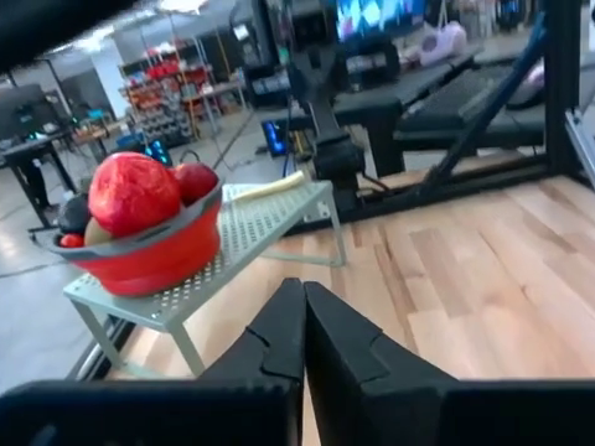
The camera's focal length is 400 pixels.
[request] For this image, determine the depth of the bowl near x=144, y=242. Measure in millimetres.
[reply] Roughly 344 millimetres
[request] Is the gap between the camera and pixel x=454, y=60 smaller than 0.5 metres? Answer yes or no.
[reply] No
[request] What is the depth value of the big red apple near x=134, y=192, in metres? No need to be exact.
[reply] Roughly 0.34 metres
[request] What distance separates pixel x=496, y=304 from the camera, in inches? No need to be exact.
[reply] Roughly 19 inches
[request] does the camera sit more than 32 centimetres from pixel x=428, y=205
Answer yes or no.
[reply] Yes
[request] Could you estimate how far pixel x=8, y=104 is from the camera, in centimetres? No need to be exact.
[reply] Roughly 348 centimetres
